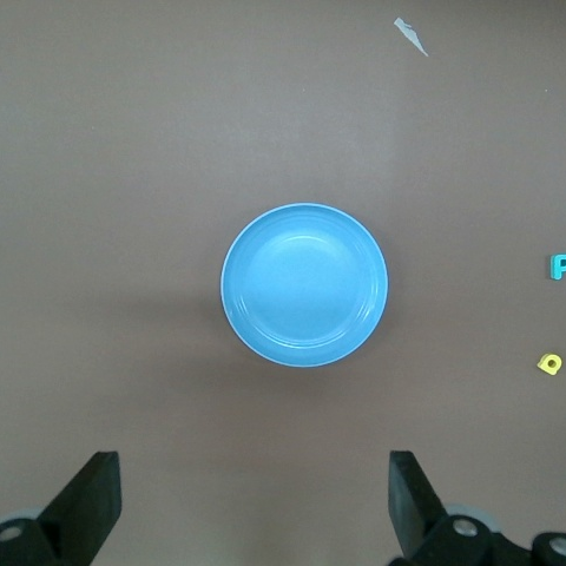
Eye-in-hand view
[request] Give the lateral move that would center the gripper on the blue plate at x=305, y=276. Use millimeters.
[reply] 36 mm right
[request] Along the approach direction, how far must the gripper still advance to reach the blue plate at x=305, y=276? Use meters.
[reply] approximately 0.400 m
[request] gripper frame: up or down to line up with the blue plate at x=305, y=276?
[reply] up
